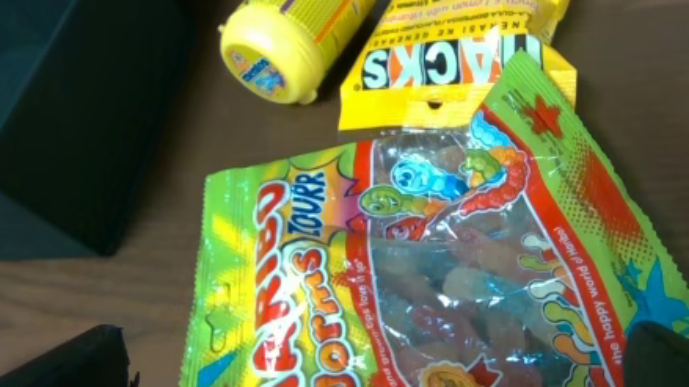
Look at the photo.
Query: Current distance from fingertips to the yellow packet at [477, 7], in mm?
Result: Around 186 millimeters, I'd say.
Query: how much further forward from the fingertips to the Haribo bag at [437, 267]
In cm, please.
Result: 8.6 centimeters more.
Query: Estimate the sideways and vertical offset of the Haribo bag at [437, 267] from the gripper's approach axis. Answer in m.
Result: The gripper should go 0.025 meters right and 0.037 meters down.
